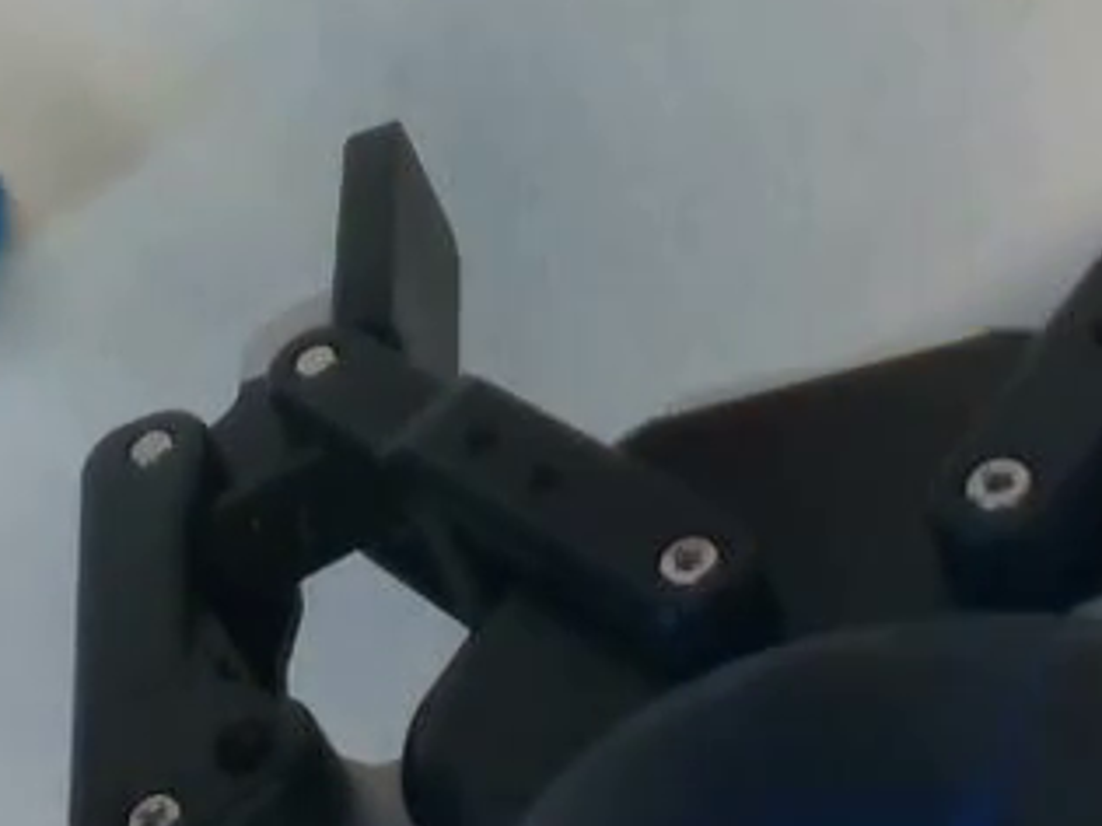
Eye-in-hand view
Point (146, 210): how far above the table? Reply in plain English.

Its height is 0 millimetres.

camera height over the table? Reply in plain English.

The camera is at 305 millimetres.

